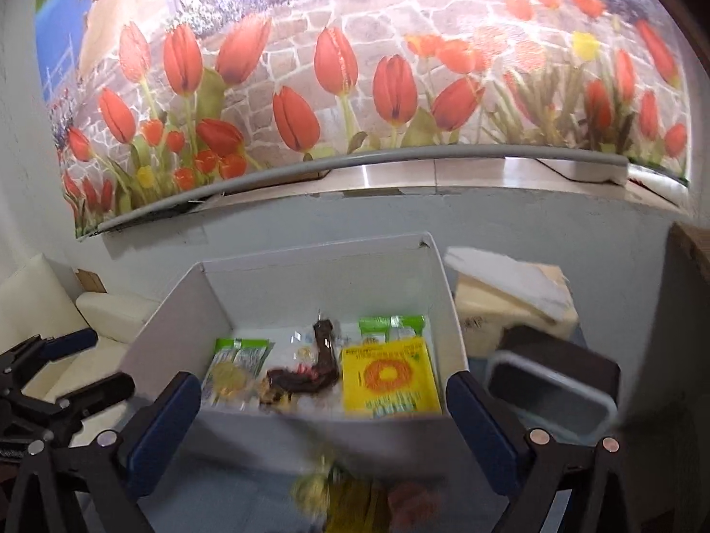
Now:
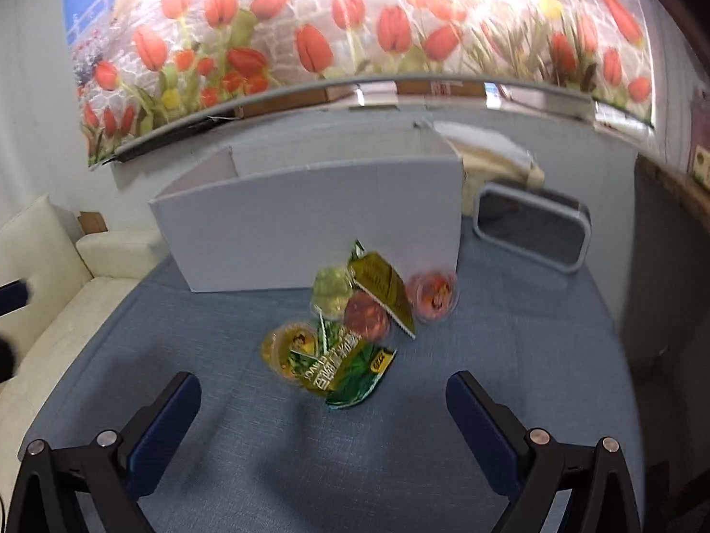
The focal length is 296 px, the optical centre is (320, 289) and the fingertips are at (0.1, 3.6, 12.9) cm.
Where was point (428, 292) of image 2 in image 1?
[408, 517]
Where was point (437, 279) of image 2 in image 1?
[419, 507]
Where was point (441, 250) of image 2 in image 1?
[433, 463]
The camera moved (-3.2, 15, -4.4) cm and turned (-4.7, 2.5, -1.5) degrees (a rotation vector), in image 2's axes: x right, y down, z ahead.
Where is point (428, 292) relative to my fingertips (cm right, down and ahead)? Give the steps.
Match in image 1: (408, 517)
Lens distortion: too large to triangulate
Estimated depth ≈ 21.9 cm
Right of the camera ≈ 8.4 cm
Down from the camera ≈ 0.2 cm
Offset = (right, down, depth) - fingertips = (8.4, 0.2, 21.9) - (0.1, 3.6, 12.9) = (8.3, -3.4, 9.0) cm
If I closed now, would that point be between the fingertips? no
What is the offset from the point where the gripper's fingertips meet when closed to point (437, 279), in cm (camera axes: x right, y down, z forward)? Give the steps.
Match in image 1: (419, 507)
Lens distortion: too large to triangulate
Estimated depth ≈ 22.1 cm
Right of the camera ≈ 9.2 cm
Down from the camera ≈ -0.7 cm
Offset = (right, down, depth) - fingertips = (9.2, -0.7, 22.1) - (0.1, 3.6, 12.9) = (9.1, -4.3, 9.2) cm
If I closed now, would that point be between the fingertips? no
